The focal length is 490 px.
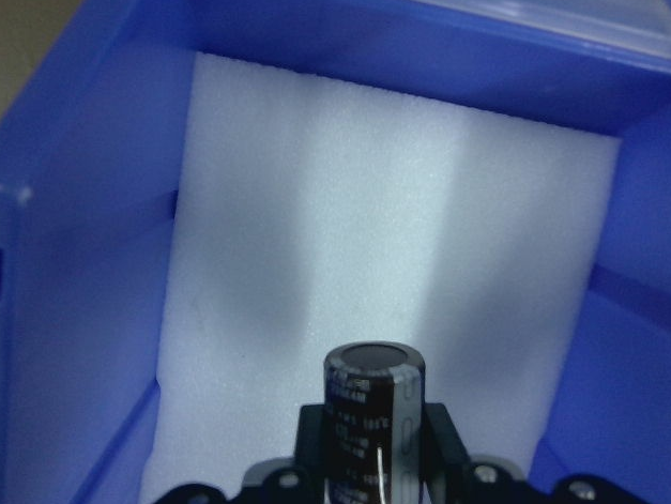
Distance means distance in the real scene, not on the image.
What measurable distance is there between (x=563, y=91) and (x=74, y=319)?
211 millimetres

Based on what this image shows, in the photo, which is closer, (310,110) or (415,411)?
(415,411)

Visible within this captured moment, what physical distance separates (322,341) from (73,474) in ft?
0.41

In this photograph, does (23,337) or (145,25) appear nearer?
(23,337)

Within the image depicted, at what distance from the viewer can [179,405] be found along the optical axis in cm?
25.7

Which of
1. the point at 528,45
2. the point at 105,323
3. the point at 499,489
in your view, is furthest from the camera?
the point at 528,45

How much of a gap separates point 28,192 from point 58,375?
50mm

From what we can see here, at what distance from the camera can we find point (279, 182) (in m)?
0.24

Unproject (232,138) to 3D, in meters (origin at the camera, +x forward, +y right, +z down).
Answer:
(0.232, -0.048, -0.053)

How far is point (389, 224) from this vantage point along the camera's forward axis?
0.24m

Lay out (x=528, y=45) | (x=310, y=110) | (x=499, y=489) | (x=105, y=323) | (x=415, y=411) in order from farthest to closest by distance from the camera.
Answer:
(x=310, y=110), (x=528, y=45), (x=105, y=323), (x=415, y=411), (x=499, y=489)

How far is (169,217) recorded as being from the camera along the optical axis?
9.07 inches

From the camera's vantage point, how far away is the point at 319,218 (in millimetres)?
242

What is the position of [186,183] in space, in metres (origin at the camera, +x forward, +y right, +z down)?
(0.235, -0.071, -0.033)

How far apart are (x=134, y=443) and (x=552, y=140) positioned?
0.25 metres

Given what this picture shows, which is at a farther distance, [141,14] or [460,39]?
[460,39]

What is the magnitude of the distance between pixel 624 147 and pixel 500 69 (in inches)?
3.23

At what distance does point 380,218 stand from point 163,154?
0.10 m

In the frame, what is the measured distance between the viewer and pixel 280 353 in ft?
0.84

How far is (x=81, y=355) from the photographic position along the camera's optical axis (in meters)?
0.15

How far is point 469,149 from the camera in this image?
9.40 inches

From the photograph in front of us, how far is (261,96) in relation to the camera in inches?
9.01

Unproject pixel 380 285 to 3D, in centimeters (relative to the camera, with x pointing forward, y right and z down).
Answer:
(25.0, 2.3, 1.7)
